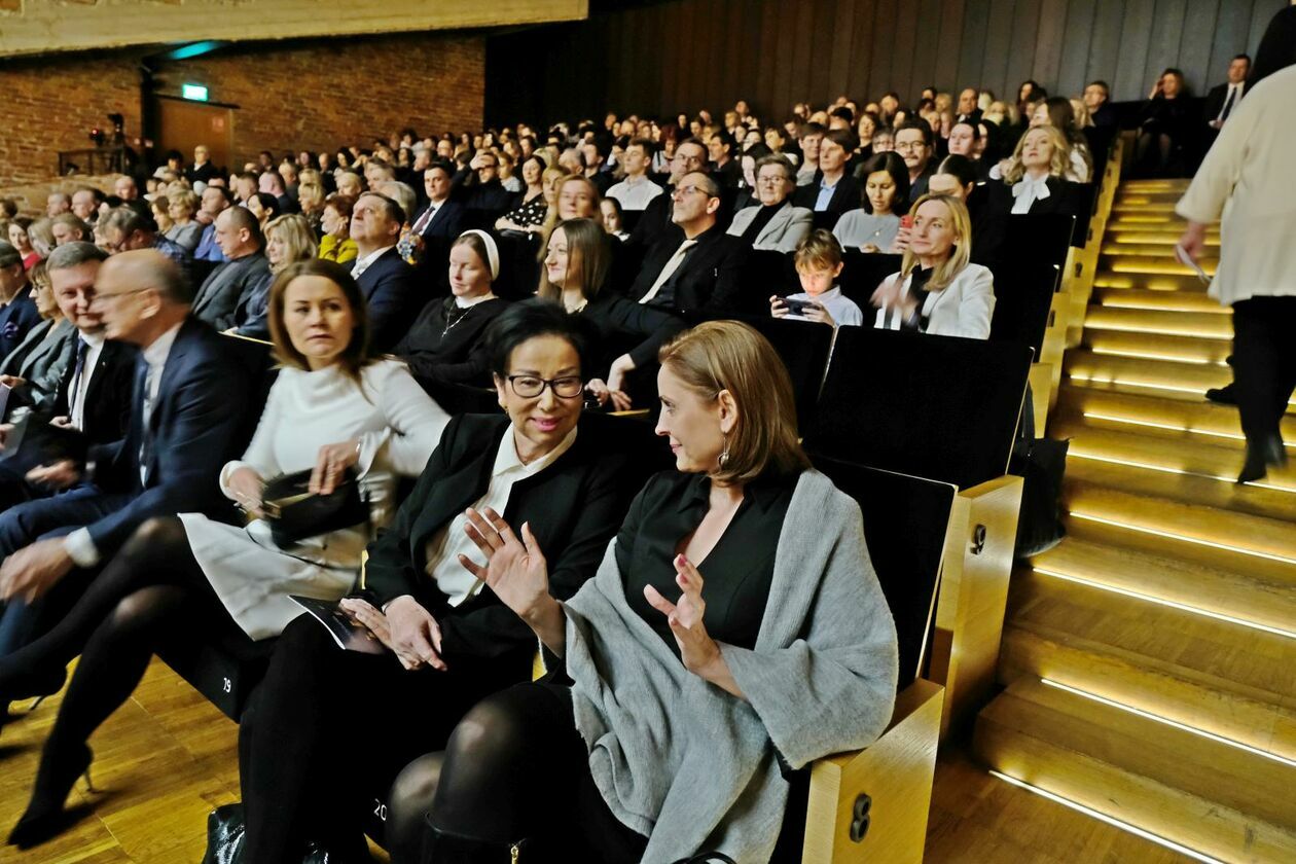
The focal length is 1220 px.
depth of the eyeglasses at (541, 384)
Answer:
The photo places the eyeglasses at (541, 384) at a depth of 217cm.
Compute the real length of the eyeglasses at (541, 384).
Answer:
The longest side of the eyeglasses at (541, 384) is approximately 13cm.
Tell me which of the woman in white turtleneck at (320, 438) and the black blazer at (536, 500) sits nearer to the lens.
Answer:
Of the woman in white turtleneck at (320, 438) and the black blazer at (536, 500), the one in front from the camera's view is the black blazer.
